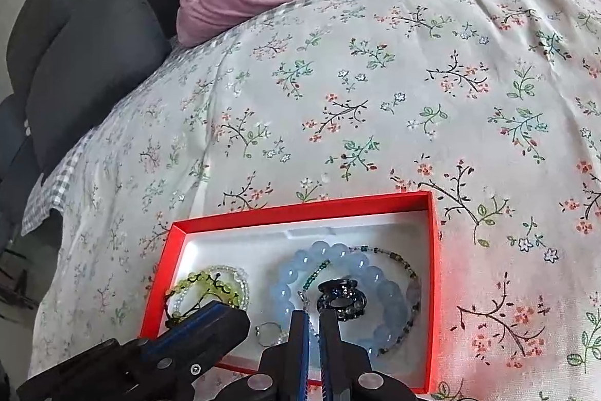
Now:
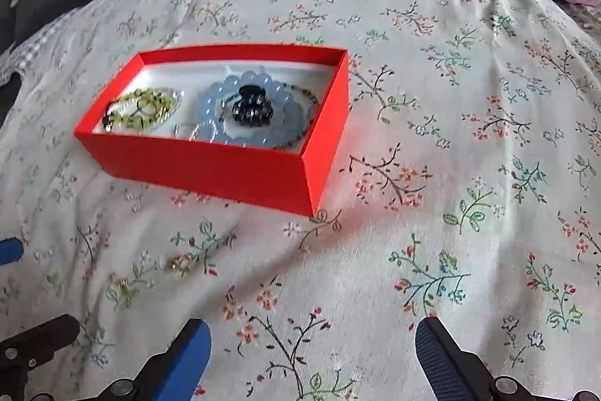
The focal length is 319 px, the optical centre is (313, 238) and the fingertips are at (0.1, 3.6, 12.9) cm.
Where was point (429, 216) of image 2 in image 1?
[554, 363]
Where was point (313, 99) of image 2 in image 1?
[408, 268]
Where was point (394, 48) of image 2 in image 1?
[458, 127]
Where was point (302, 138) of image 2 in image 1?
[412, 334]
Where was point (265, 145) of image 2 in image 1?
[373, 355]
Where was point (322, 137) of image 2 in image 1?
[430, 314]
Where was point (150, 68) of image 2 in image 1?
[195, 238]
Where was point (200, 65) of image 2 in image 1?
[253, 232]
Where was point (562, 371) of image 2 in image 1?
out of view
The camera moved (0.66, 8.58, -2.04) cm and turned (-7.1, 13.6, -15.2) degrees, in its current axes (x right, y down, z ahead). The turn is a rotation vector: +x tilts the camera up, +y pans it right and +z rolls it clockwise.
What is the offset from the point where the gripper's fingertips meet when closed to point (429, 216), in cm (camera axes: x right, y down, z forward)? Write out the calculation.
Match in image 1: (554, 363)
Lens distortion: too large to triangulate
Depth ~ 17.1 cm
Right of the camera ~ 6.5 cm
Down from the camera ~ -1.2 cm
Offset = (right, down, depth) - fingertips = (6.5, -1.2, 17.1) - (0.1, 3.6, 12.9) = (6.4, -4.8, 4.2) cm
Between the fingers? no
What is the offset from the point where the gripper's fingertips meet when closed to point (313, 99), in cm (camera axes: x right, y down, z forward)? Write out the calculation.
Match in image 1: (408, 268)
Lens distortion: too large to triangulate
Depth ~ 17.7 cm
Right of the camera ~ 0.0 cm
Down from the camera ~ -8.3 cm
Offset = (right, down, depth) - fingertips = (0.0, -8.3, 17.7) - (0.1, 3.6, 12.9) = (-0.1, -11.9, 4.8) cm
Between the fingers? no
